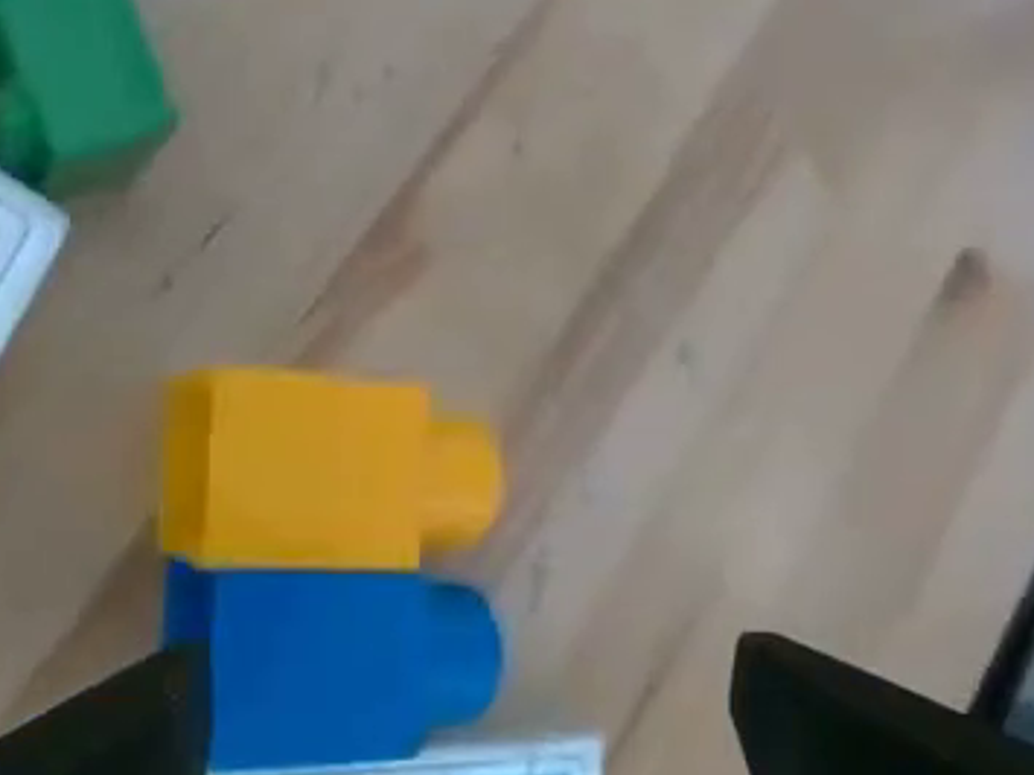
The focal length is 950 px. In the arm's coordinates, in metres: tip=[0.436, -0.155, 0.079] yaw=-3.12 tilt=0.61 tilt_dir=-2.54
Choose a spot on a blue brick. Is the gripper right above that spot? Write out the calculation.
Blue brick: at (356, 654)
Spot straight below the gripper: (302, 618)
Offset right in the image ≈ 0.009 m
Offset up in the image ≈ -0.006 m
Image right, in the arm's axes = (cos(yaw), sin(yaw)) = (cos(-3.12), sin(-3.12)) = (-1.000, -0.022)
Image up, in the arm's axes = (-sin(yaw), cos(yaw)) = (0.022, -1.000)
Move = offset right × image right + offset up × image up = 0.009 × (-1.000, -0.022) + (-0.006) × (0.022, -1.000) = (-0.009, 0.006) m
New position = tip + move = (0.436, -0.155) + (-0.009, 0.006) = (0.427, -0.149) m
Length of the move = √((-0.009)² + 0.006²) = 0.011 m
Lined up (within 0.02 m)? 0.011 < 0.02, so yes
